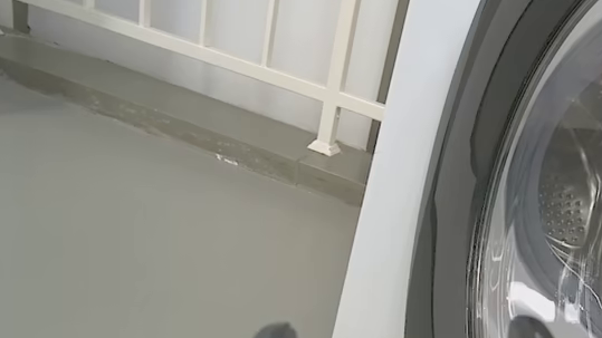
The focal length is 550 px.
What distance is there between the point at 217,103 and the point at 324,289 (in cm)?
67.6

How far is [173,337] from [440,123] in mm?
478

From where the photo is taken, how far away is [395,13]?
3.854ft

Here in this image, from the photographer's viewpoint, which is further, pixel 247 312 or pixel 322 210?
pixel 322 210

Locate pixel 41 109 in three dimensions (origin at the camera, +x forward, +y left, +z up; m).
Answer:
(1.326, 0.547, 0.121)

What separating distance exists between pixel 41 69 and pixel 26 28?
19.0 cm

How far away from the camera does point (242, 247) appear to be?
950mm

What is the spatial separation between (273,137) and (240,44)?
21.1 centimetres

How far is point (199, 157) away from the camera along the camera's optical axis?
126.1 cm

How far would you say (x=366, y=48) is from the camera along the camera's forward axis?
4.029 ft

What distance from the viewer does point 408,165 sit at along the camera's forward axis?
18.86 inches

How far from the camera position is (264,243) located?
976 mm

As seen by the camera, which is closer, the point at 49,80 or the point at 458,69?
the point at 458,69

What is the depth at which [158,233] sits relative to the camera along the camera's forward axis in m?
0.94

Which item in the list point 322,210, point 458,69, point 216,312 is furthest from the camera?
point 322,210

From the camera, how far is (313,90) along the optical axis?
48.75 inches

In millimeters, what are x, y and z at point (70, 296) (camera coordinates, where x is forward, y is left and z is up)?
(760, 293, -167)

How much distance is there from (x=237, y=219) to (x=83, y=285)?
1.021 ft

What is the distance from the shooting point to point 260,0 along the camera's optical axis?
4.047 feet

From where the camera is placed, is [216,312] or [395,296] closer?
[395,296]

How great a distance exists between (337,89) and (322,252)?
1.324 ft

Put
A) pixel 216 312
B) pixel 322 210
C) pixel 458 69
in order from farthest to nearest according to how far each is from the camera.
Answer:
1. pixel 322 210
2. pixel 216 312
3. pixel 458 69

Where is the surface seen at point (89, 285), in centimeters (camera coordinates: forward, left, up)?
(78.9, 28.0, -15.9)
